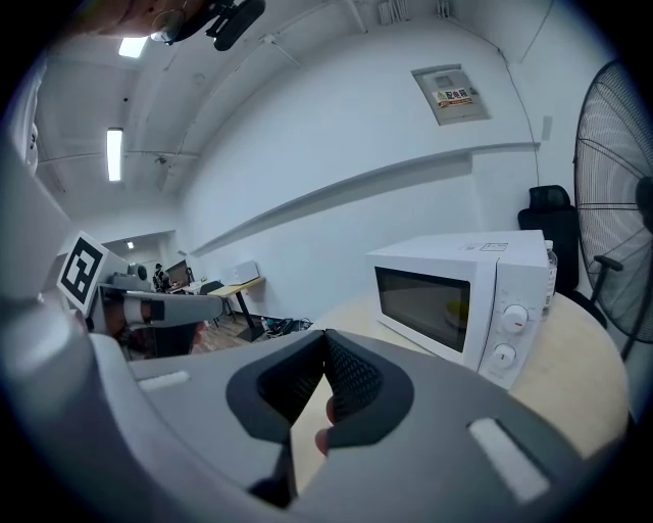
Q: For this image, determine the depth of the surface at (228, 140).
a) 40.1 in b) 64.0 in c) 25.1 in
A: b)
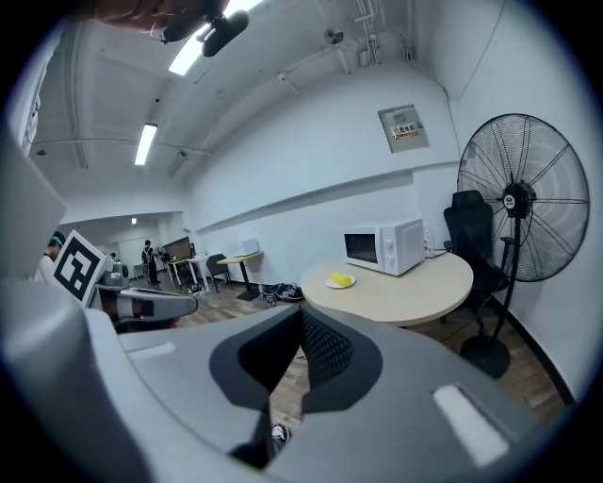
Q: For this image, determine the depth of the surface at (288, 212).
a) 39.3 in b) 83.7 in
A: b)
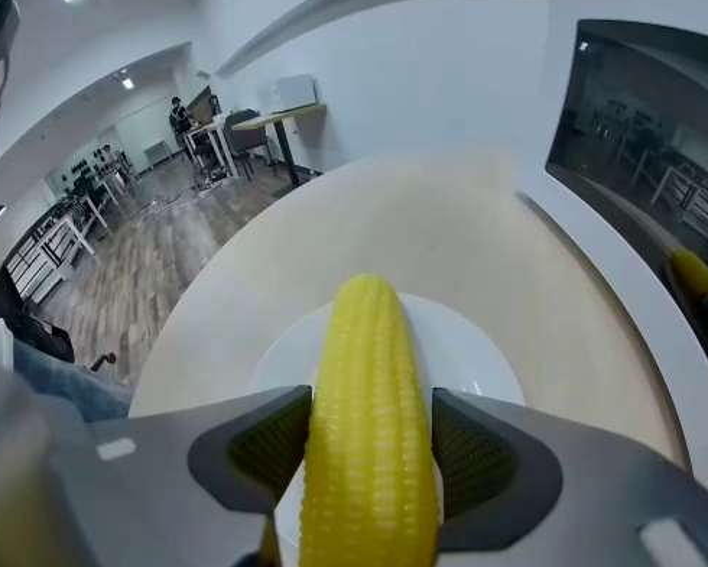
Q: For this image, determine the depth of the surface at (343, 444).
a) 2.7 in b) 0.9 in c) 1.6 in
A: a)
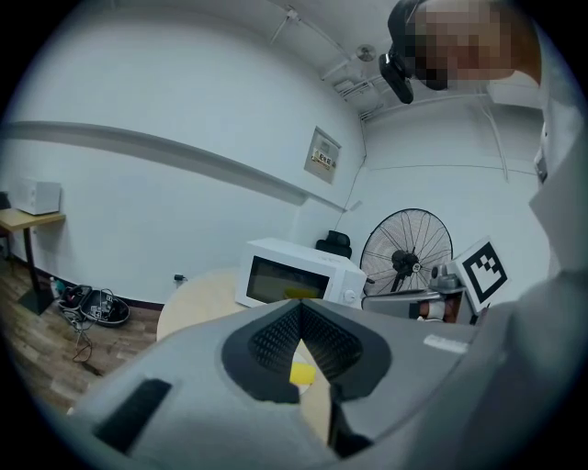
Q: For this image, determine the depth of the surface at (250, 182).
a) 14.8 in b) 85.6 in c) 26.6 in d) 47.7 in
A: d)
